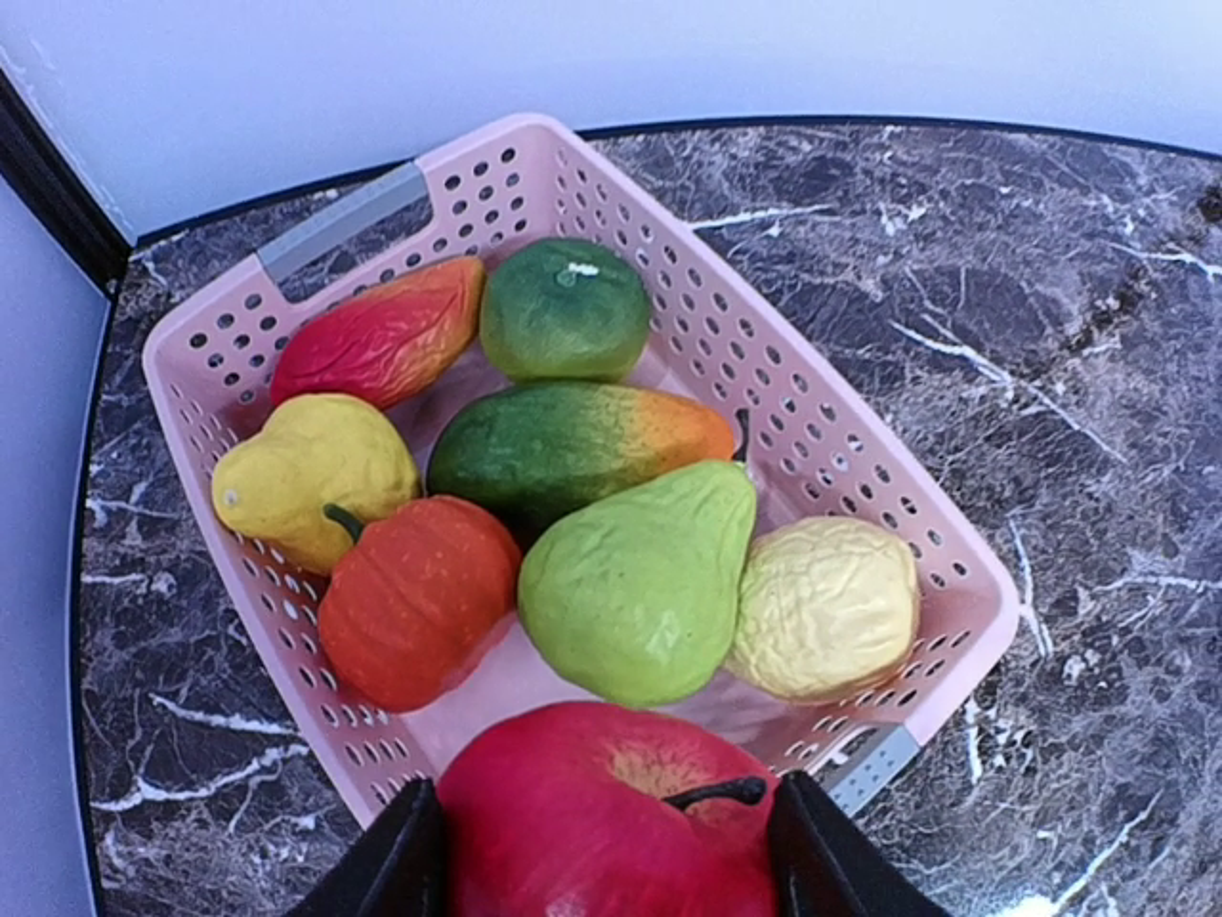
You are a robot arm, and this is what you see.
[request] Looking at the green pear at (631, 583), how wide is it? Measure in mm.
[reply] around 74 millimetres
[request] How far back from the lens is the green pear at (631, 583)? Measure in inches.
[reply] around 7.5 inches
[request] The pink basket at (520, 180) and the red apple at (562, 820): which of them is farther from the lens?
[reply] the pink basket
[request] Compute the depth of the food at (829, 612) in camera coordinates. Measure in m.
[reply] around 0.199 metres
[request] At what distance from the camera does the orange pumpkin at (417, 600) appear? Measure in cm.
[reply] around 19.2 centimetres
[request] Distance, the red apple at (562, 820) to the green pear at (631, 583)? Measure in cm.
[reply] around 11.5 centimetres
